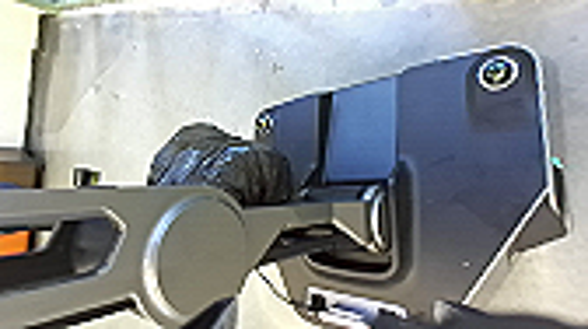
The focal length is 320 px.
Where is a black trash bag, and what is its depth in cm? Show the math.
Pixel: (204, 159)
Opposite edges: (161, 150), (288, 178)
Apparent size = √((288 - 161)² + (178 - 150)²) = 130 px
Real size ≈ 23.9 cm
Distance = focal length × real size / apparent size = 320 × 23.9 / 130 = 58.8 cm
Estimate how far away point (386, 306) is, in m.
0.570
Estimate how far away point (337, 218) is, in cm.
49.2
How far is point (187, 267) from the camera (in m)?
0.271
